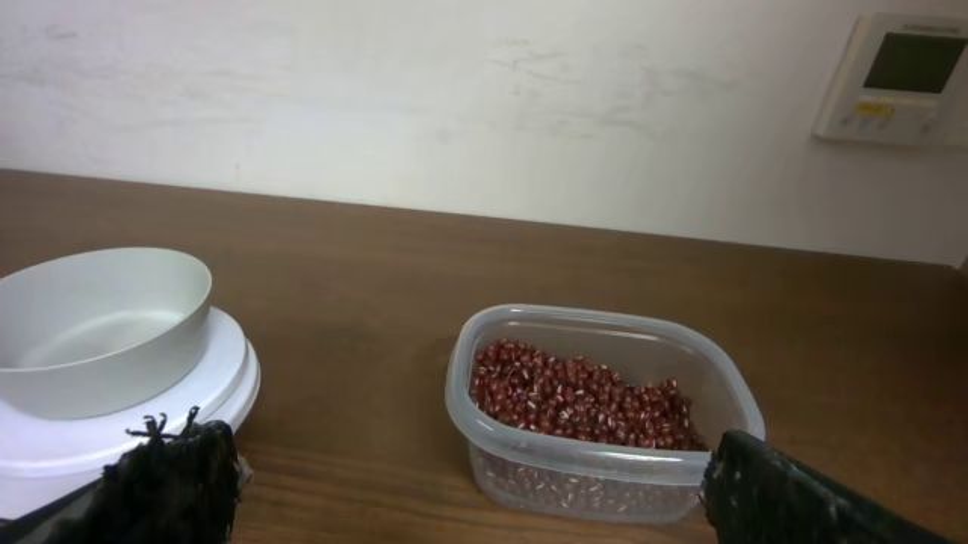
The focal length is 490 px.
If the end effector travels 0.4 m straight along where it's pointed, does it stop short of the bowl at column 102, row 309?
Answer: no
quick check: the bowl at column 102, row 309 left or right of the tool tip
Tell me briefly.
Answer: Left, I think.
